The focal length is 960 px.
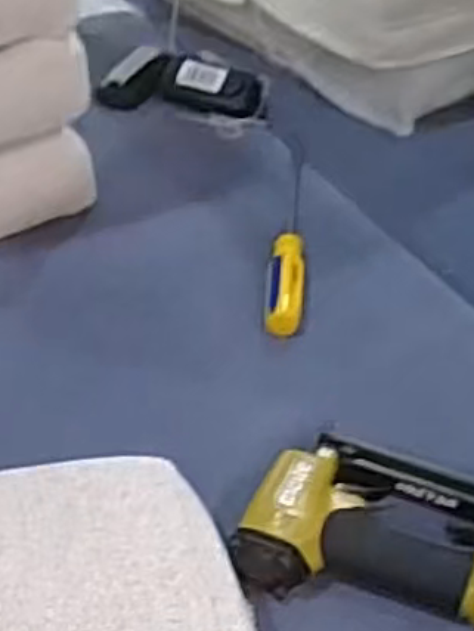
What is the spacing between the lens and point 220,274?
0.838 meters

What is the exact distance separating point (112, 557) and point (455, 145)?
0.657 m

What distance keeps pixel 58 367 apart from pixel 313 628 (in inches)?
11.64

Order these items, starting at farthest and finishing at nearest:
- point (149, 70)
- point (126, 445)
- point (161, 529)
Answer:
point (149, 70) → point (126, 445) → point (161, 529)

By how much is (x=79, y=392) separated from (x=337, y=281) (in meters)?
0.247

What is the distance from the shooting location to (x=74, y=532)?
533 millimetres

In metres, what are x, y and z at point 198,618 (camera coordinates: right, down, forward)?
(-0.020, 0.158, 0.492)

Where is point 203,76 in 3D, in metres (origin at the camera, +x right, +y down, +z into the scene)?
(-0.036, -0.251, 1.042)

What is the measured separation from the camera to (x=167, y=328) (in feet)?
2.584

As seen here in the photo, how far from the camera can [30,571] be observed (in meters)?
0.514

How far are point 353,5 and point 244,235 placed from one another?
0.831ft

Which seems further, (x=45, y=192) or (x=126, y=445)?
(x=45, y=192)

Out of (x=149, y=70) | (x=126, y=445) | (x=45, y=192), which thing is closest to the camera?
(x=126, y=445)

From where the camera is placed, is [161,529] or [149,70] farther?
[149,70]

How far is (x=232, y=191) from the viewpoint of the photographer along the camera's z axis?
0.939 m

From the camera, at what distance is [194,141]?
1008 millimetres

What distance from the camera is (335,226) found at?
0.897m

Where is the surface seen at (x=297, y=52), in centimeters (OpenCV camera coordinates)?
(6.6, -28.2, 106.8)

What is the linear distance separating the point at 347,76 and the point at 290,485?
1.763ft

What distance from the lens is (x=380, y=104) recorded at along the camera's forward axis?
101.2 centimetres

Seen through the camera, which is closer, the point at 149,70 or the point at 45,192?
the point at 45,192

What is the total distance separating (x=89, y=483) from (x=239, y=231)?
1.247ft

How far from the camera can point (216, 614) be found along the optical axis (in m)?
0.495
